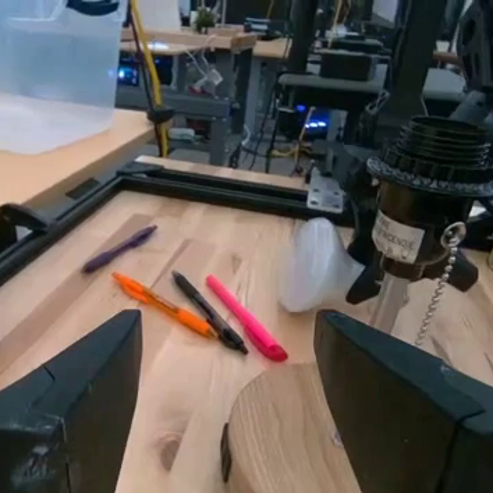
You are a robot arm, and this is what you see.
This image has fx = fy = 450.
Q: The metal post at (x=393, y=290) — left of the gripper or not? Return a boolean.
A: False
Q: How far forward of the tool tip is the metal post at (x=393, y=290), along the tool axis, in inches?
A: 4 inches.
